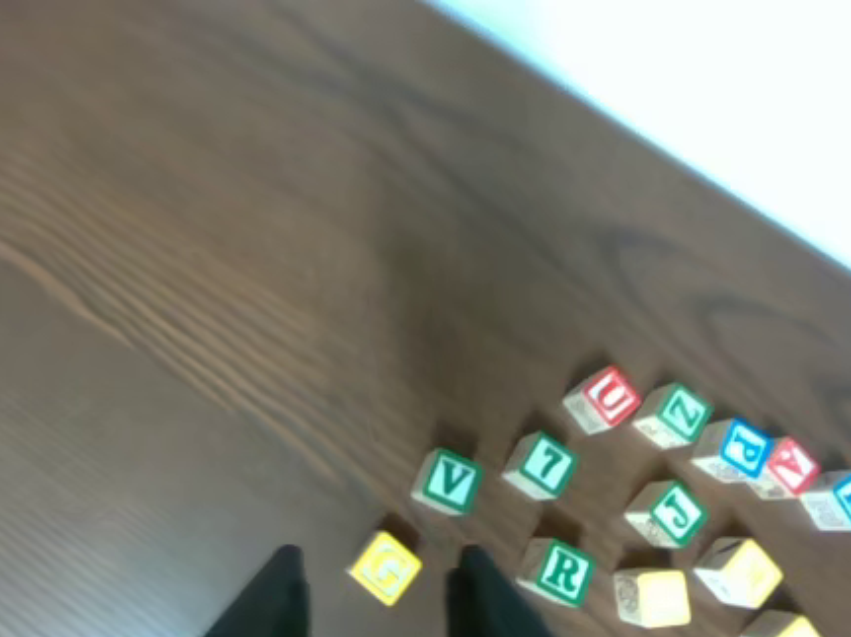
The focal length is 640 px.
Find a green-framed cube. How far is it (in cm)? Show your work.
Location: (540, 466)
Edges: (515, 450), (565, 483)
Size in pixels = √((565 - 515)² + (483 - 450)²) = 60 px
True size ≈ 3.4 cm
Depth = focal length · true size / size in pixels = 640 · 3.4 / 60 = 36.3 cm
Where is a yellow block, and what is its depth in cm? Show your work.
Location: (387, 568)
Edges: (363, 550), (408, 586)
Size in pixels = √((408 - 363)² + (586 - 550)²) = 58 px
True size ≈ 3.2 cm
Depth = focal length · true size / size in pixels = 640 · 3.2 / 58 = 35.3 cm
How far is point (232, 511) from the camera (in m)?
0.381
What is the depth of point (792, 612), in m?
0.416
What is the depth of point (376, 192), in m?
0.449
